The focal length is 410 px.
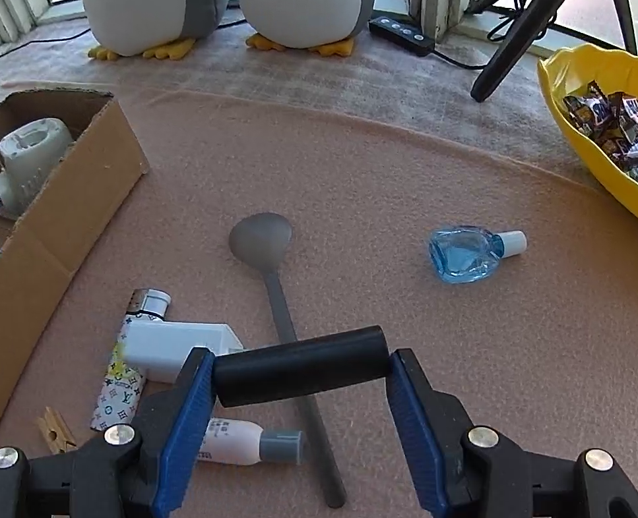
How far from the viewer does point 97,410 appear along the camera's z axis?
0.561 feet

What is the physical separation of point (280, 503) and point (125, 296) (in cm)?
14.1

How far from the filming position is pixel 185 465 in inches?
3.10

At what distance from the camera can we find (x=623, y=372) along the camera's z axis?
169mm

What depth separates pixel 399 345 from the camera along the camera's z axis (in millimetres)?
192

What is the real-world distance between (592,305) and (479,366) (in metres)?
0.081

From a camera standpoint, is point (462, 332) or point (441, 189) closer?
point (462, 332)

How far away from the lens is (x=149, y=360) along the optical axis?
160 mm

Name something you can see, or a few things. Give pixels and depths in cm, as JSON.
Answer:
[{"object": "tabletop", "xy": [496, 387], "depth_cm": 17.6}, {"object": "cardboard box", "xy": [33, 256], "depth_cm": 18.2}, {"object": "yellow bowl", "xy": [582, 150], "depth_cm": 20.4}, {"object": "grey spoon", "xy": [278, 308], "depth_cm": 20.2}, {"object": "black cylinder", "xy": [301, 364], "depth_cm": 11.5}]

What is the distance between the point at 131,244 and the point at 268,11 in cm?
23.4

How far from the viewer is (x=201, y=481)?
162mm

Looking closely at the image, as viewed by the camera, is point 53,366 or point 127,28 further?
point 127,28

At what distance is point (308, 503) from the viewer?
15.5 cm

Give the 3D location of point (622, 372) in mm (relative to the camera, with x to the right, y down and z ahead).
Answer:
(164, 62, 169)

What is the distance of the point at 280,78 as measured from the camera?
12.63 inches

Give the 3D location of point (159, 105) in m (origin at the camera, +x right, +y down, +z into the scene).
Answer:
(-0.134, -0.130, 0.311)

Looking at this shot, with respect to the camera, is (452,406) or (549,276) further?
(549,276)

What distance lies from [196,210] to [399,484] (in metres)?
0.193
